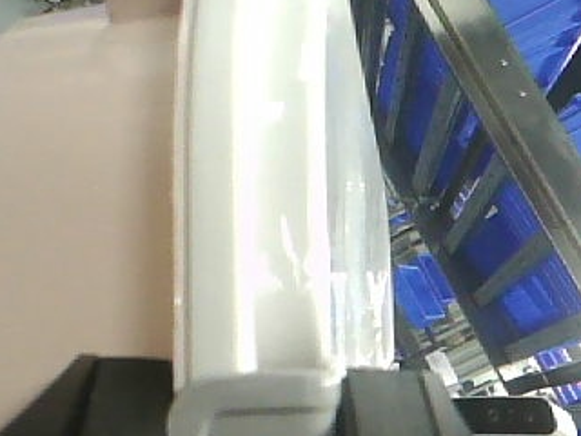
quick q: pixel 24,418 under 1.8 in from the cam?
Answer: No
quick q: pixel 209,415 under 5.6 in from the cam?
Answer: Yes
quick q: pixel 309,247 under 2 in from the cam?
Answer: No
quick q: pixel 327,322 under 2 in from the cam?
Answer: No
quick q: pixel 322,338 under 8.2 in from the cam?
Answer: Yes
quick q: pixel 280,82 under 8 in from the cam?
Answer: Yes
